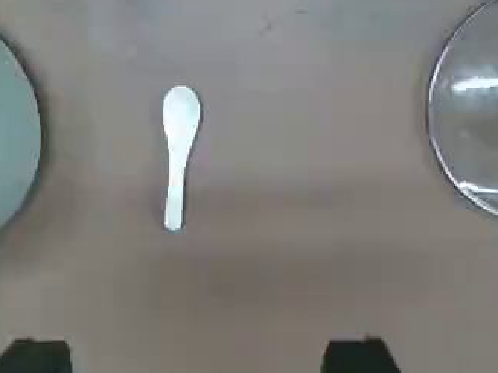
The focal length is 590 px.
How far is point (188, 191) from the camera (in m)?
0.600
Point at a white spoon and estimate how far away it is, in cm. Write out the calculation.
Position in the image: (181, 107)
Endpoints: (181, 87), (181, 226)
Span in the image = 226 - 87 = 139 px
Actual span: about 14.0 cm
Depth = focal length * actual span / span in the image = 590 * 14.0 / 139 = 59.4 cm
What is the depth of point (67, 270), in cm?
61.3
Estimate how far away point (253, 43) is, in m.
0.578
